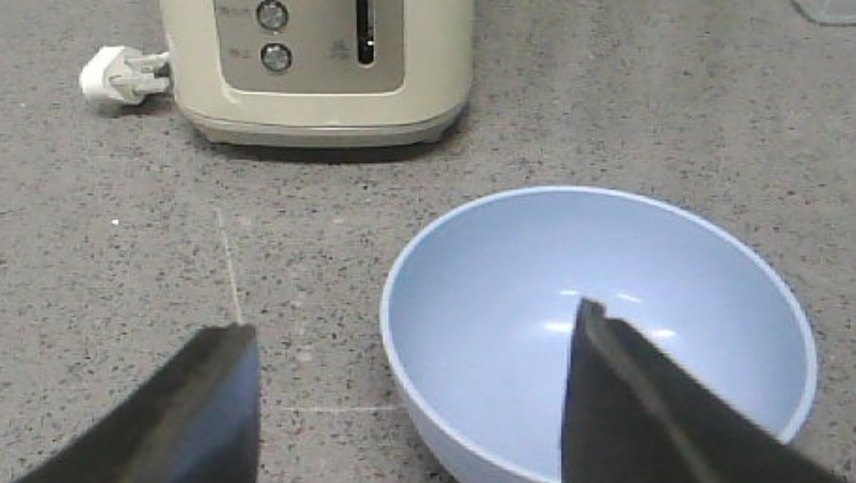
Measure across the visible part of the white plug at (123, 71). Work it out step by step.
Real size ≈ 3.0 cm
Endpoints: (121, 46), (127, 104)
Size in pixels = √((127 − 121)² + (104 − 46)²) = 58 px
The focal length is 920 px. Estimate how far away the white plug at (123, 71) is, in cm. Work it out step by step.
Depth = focal length × real size ÷ size in pixels = 920 × 3.0 ÷ 58 = 47.6 cm
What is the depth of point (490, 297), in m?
0.347
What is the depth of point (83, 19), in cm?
58.8
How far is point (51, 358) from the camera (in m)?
0.353
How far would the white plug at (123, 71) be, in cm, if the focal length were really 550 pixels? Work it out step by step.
Depth = focal length × real size ÷ size in pixels = 550 × 3.0 ÷ 58 = 28.4 cm
